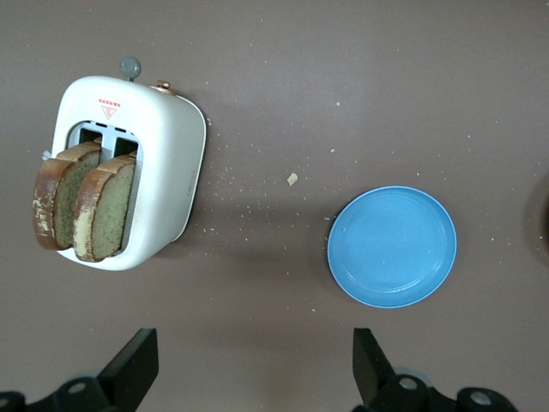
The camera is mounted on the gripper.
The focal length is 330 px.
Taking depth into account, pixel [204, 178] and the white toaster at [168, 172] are 14.5 cm apart.
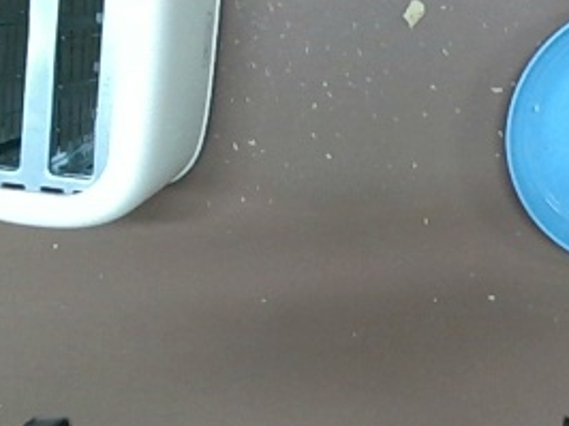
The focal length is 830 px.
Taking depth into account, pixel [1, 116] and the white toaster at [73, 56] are 5.7 cm apart.
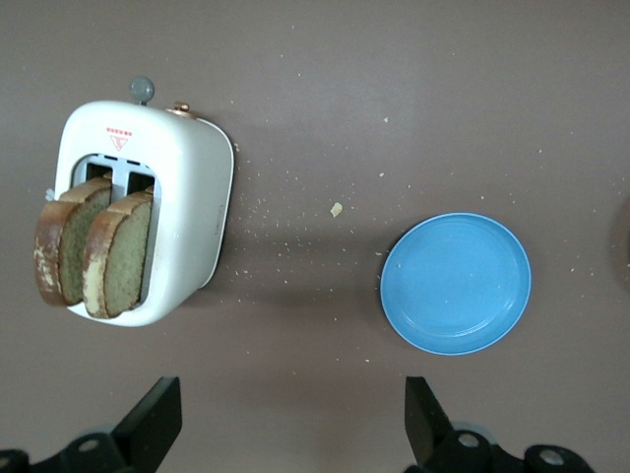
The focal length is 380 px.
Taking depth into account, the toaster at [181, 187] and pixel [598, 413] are 65.1 cm apart.
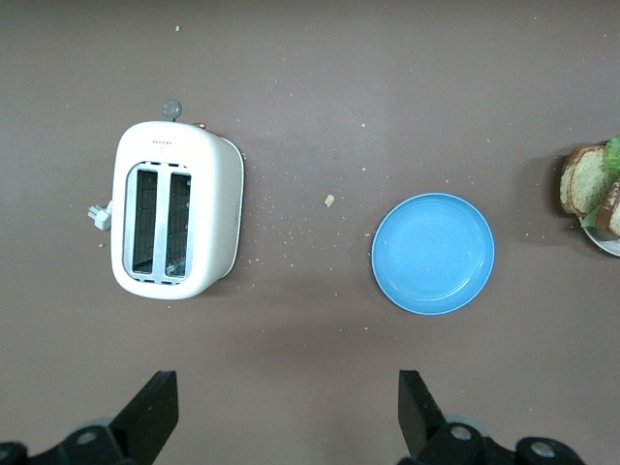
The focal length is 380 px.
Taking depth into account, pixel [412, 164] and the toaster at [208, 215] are 33.6 cm apart.
